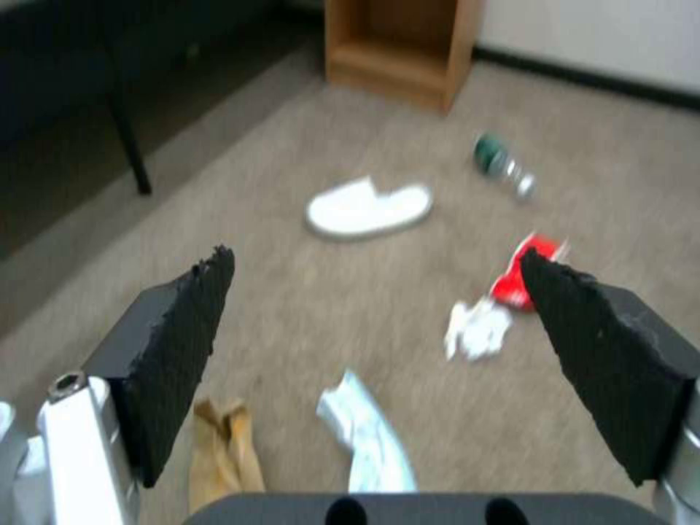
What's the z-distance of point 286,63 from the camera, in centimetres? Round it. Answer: 120 centimetres from the camera.
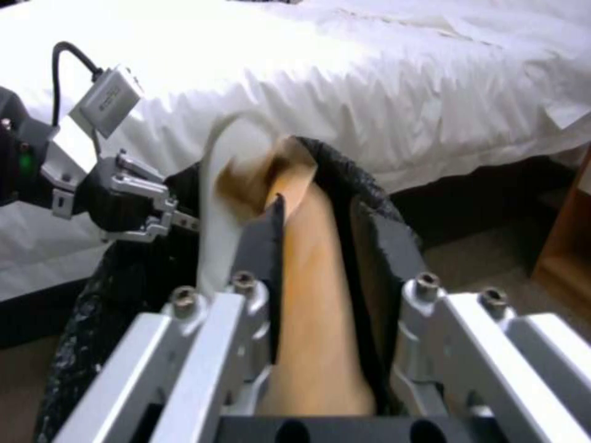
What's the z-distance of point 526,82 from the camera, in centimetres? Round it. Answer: 71 centimetres from the camera.
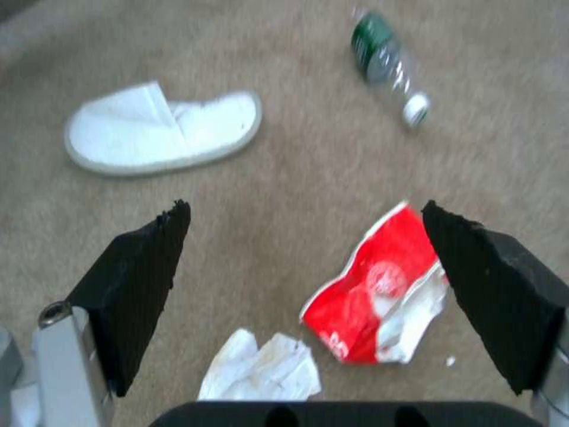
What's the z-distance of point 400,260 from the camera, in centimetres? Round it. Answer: 29 centimetres from the camera.
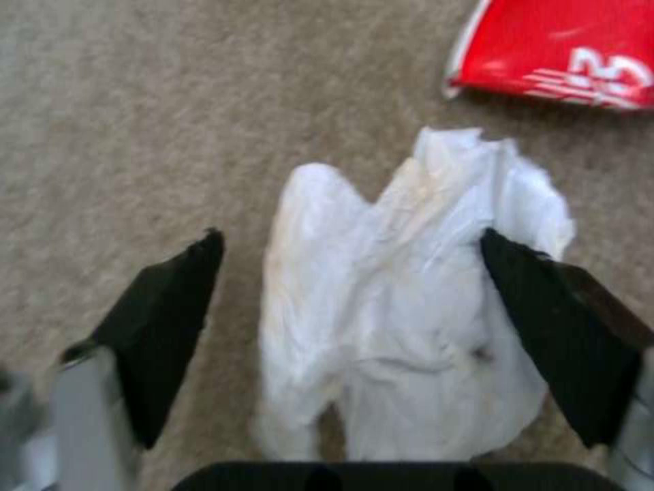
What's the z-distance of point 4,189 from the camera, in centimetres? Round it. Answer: 15 centimetres from the camera.
